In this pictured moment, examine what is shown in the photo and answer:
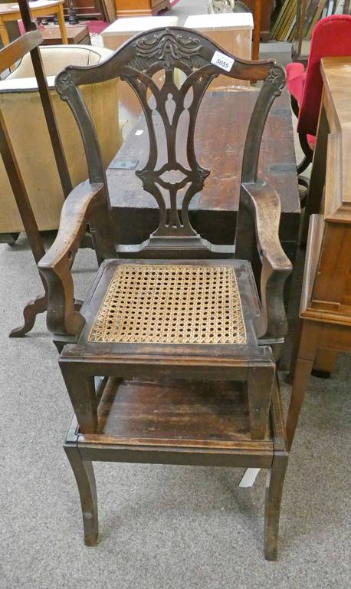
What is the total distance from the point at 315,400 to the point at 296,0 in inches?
186

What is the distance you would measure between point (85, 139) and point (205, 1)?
23.3 feet

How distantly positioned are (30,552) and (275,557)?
1.97 feet

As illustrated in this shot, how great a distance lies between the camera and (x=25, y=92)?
1577mm

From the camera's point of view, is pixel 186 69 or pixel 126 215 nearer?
pixel 186 69

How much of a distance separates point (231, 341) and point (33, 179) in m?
1.31

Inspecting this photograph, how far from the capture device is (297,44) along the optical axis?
11.0 feet

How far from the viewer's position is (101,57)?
7.38 feet

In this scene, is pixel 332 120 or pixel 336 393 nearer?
pixel 332 120

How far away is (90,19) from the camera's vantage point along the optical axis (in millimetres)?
6332

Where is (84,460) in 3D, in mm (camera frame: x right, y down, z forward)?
(-196, 358, 946)

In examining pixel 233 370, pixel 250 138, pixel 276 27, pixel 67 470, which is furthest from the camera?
pixel 276 27

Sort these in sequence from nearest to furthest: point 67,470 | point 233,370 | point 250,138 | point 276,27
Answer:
1. point 233,370
2. point 250,138
3. point 67,470
4. point 276,27

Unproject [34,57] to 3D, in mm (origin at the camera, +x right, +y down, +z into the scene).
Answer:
(-419, -707, 1306)

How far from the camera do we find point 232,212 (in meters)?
1.31

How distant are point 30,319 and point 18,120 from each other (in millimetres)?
745

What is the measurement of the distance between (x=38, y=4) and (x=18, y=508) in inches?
168

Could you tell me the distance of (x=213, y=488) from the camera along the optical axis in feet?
3.91

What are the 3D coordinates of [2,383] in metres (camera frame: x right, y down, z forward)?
(-0.60, 0.31, 1.52)

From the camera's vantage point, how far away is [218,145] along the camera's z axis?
163 centimetres

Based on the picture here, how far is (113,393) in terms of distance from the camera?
104 cm

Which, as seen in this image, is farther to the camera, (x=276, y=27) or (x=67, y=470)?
(x=276, y=27)

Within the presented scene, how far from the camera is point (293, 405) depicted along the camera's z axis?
1.03 meters
